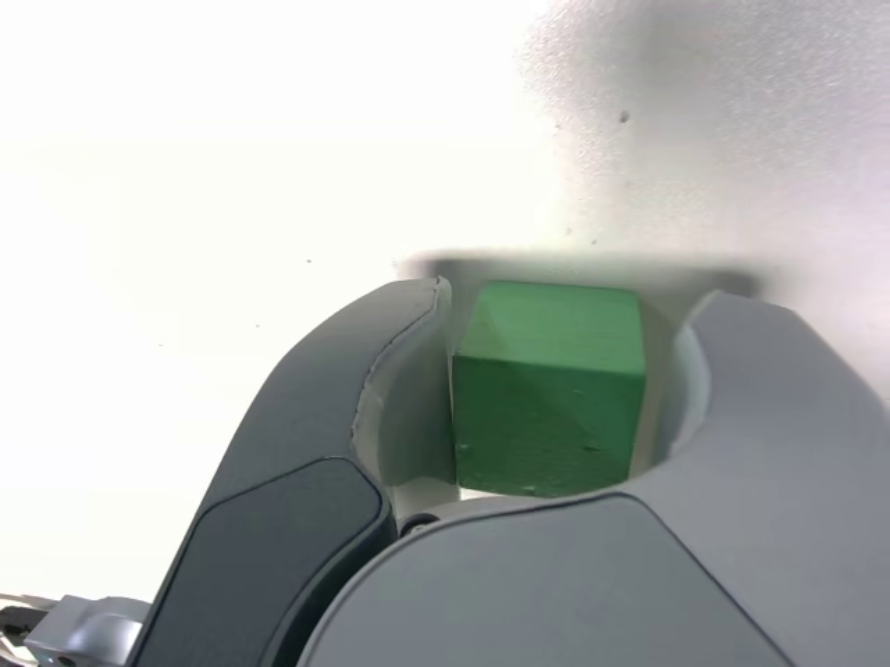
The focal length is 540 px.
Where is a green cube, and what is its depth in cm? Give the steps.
Location: (548, 360)
Opposite edges: (453, 385), (641, 396)
Span in the image = √((641 - 453)² + (396 - 385)²) = 188 px
Actual span ≈ 4.0 cm
Distance from the camera = focal length · actual span / span in the image = 540 · 4.0 / 188 = 11.5 cm
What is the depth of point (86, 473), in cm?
25.1
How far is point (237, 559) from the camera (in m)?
0.064
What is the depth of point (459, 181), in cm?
13.6
